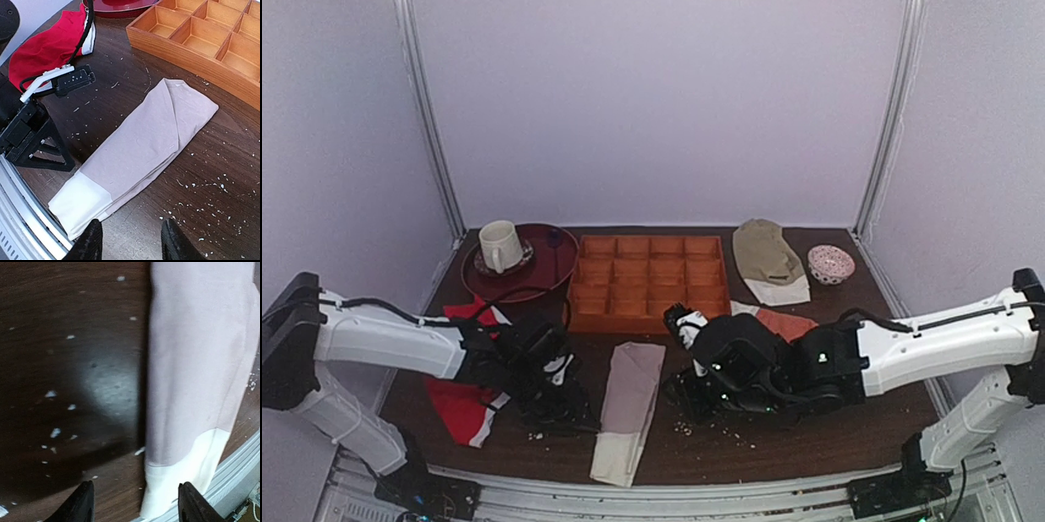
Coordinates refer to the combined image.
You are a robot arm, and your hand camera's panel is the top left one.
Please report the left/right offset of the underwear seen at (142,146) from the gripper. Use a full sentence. The left/right displacement of the underwear seen at (142,146) relative to the tool tip is 0.017m to the right.
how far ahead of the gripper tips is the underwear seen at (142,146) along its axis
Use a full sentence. Depth-wise, along the approach, the underwear seen at (142,146) lies in front of the fingers by 0.156m.
